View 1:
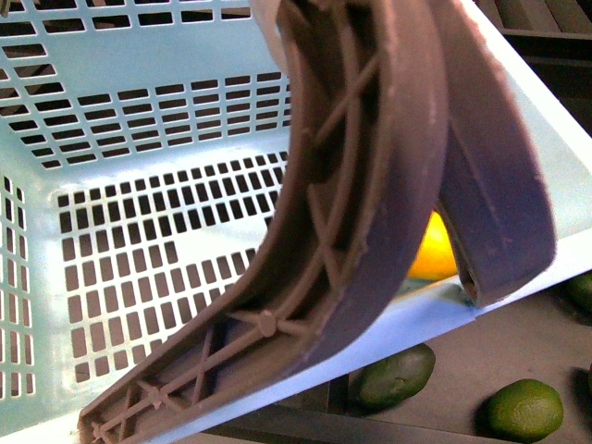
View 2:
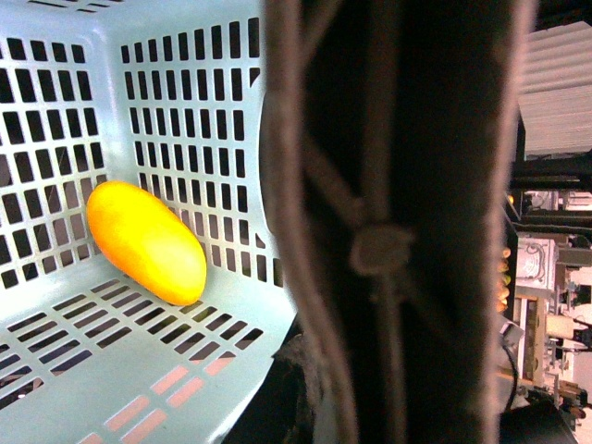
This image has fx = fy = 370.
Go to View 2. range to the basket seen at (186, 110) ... 0.280 meters
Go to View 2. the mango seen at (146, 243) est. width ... 0.059 meters
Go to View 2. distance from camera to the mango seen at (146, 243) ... 0.273 meters
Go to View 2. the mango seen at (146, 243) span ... 0.121 meters
